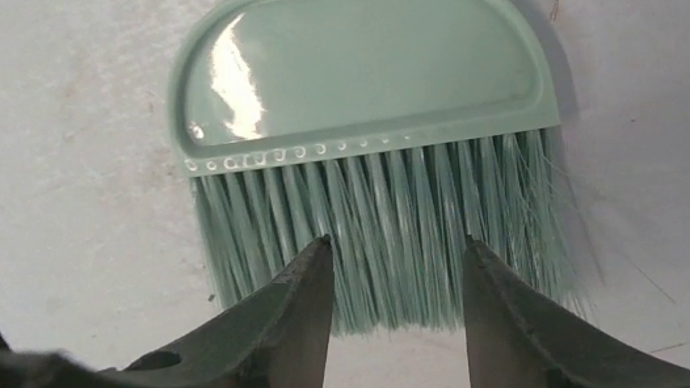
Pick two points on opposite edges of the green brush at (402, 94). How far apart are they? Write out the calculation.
Actual span ≈ 12.1 cm
Endpoints: (170, 112), (552, 83)
Span in the image = √((552 - 170)² + (112 - 83)²) = 383 px
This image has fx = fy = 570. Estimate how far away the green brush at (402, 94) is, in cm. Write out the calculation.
Distance from the camera = focal length · actual span / span in the image = 570 · 12.1 / 383 = 18.0 cm
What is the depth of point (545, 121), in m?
0.166
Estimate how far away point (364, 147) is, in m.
0.178
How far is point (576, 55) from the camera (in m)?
0.161
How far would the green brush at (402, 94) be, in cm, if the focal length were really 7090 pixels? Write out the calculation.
Distance from the camera = focal length · actual span / span in the image = 7090 · 12.1 / 383 = 224.0 cm
